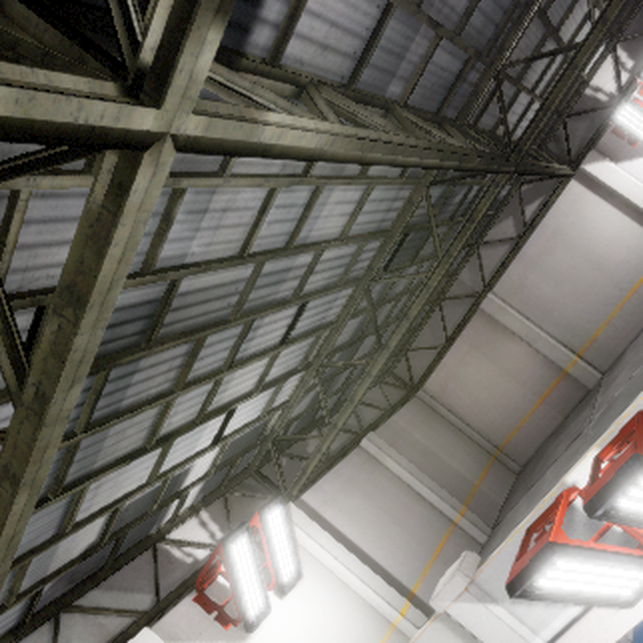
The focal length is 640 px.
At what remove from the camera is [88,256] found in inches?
126

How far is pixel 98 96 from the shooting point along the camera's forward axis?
2662mm

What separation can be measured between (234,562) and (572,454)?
7128 millimetres

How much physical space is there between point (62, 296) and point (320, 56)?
11.6ft

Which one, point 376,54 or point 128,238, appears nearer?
point 128,238

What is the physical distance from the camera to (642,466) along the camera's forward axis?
4214 millimetres

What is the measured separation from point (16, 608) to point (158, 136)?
7398 mm

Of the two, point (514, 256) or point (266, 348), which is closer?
point (266, 348)

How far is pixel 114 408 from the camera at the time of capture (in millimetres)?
6808

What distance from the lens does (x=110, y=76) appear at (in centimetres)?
288

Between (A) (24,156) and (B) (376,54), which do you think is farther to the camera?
(B) (376,54)

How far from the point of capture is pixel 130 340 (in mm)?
6219

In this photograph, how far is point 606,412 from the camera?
1240cm

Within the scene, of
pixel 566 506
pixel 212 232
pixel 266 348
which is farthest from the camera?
pixel 266 348

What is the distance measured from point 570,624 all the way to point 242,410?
5948mm

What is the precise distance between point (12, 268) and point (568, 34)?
11051 millimetres

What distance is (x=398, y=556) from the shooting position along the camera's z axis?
12770mm

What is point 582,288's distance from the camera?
1642 centimetres

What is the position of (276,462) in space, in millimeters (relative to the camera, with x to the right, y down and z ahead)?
(-847, 2835, 12577)

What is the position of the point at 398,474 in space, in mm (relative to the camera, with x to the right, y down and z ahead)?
(1901, 3753, 15107)

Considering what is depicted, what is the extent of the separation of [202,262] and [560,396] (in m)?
13.6

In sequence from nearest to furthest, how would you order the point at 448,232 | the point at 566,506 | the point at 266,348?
1. the point at 566,506
2. the point at 266,348
3. the point at 448,232

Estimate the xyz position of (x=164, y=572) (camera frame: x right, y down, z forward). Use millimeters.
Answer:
(-2451, 4014, 10095)
